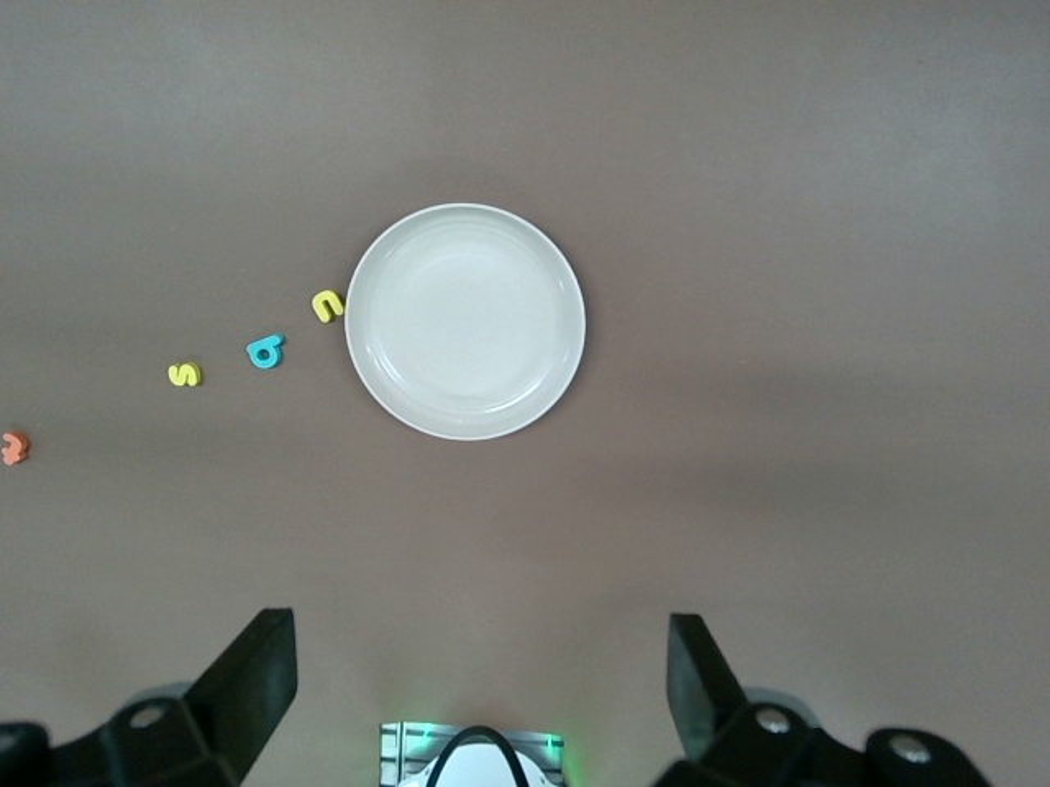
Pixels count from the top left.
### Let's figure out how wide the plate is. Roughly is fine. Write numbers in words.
Twenty centimetres.

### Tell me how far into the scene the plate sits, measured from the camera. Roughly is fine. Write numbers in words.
Fifty-four centimetres.

